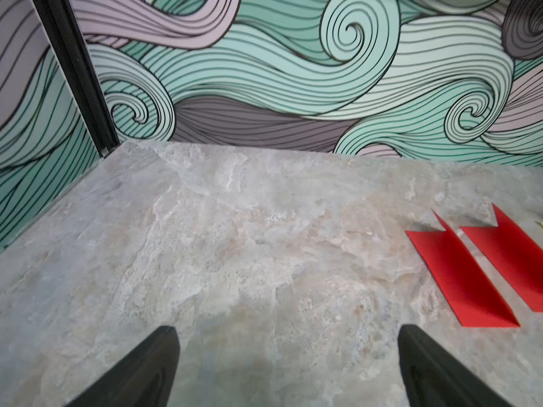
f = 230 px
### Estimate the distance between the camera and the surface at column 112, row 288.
about 24.0cm

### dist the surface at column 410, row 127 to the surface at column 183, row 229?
about 48.1cm

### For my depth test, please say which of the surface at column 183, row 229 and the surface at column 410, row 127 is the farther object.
the surface at column 410, row 127

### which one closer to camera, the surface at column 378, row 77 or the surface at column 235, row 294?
the surface at column 235, row 294

